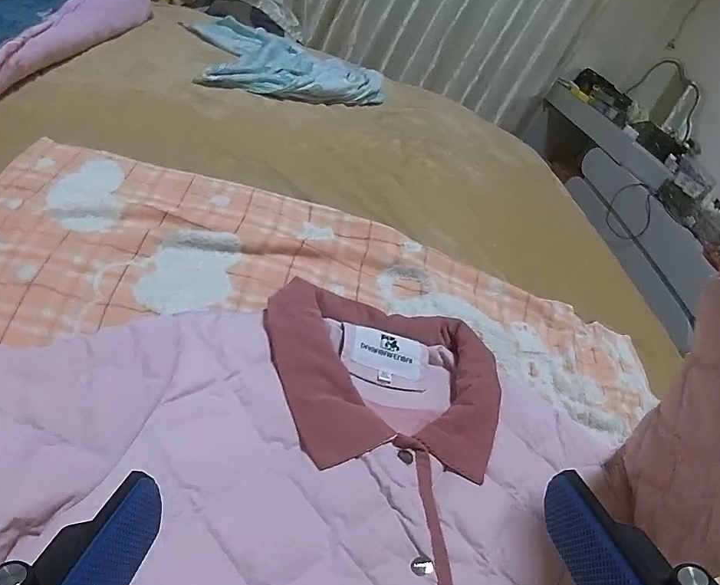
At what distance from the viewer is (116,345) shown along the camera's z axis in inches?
12.56

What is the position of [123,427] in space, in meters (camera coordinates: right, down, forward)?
(-0.155, 0.085, 0.272)

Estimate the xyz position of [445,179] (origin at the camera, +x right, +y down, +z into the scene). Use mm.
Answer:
(172, -229, 925)

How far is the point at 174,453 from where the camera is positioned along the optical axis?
0.278 meters

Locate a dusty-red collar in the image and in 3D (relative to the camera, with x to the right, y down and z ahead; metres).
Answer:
(317, 399), at (-0.033, 0.082, 0.360)

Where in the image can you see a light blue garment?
[290,67]

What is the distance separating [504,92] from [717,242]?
4.944 feet

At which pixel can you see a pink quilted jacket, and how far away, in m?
[273,550], 0.260 m

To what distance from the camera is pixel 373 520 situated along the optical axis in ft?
1.011

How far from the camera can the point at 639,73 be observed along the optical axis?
2.387 metres

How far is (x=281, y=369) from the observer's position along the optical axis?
366mm

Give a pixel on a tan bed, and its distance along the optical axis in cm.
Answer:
(427, 152), 101.6 cm

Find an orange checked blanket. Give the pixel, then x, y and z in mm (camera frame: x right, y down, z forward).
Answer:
(120,243), at (-242, -55, 436)

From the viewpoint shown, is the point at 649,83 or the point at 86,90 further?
the point at 649,83

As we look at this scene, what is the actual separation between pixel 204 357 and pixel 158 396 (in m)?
0.052

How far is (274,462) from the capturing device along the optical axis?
311mm

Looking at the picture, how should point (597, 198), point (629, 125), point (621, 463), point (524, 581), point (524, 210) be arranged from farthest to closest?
point (629, 125), point (597, 198), point (524, 210), point (621, 463), point (524, 581)

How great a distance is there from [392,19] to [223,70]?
5.885 feet

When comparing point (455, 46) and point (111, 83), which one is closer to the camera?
point (111, 83)

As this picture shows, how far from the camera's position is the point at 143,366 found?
0.316 meters

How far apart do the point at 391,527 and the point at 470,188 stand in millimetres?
782

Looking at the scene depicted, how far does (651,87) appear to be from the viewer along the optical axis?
2.289m
